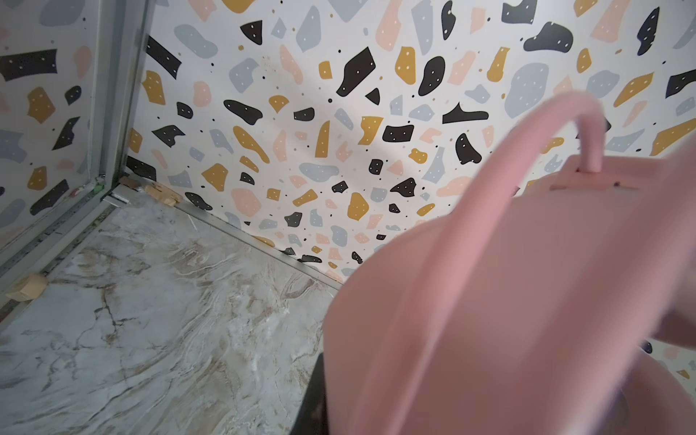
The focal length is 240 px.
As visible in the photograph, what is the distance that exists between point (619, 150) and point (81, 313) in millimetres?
761

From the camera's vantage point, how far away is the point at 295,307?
1.551 ft

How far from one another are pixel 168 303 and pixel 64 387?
0.115 metres

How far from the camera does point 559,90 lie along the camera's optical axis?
32.1 cm

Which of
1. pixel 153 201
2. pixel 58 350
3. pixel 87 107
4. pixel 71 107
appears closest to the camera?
pixel 58 350

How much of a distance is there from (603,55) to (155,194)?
64.9cm

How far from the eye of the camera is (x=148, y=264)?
351 mm

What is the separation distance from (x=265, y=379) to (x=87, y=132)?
0.407 meters

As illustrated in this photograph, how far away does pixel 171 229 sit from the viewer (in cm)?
39.6

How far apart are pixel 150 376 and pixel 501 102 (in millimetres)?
555

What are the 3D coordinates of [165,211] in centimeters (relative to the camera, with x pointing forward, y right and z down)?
(40.3, -29.4, -2.7)

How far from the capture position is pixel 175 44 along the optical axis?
0.292 metres

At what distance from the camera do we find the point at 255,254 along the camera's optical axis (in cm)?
47.5

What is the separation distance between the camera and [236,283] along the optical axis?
0.421 meters

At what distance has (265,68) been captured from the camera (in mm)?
307

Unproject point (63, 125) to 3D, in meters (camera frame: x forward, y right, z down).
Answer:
(0.286, -0.328, -0.114)

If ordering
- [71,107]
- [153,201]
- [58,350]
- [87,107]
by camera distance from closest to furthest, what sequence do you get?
[58,350] < [71,107] < [87,107] < [153,201]

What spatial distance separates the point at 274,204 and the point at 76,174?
0.277m

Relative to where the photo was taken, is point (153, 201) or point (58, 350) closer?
point (58, 350)

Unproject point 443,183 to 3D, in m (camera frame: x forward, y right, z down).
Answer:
(0.420, 0.172, -0.073)

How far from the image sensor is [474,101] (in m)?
0.330

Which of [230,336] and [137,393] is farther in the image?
[230,336]

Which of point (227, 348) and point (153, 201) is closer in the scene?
point (227, 348)
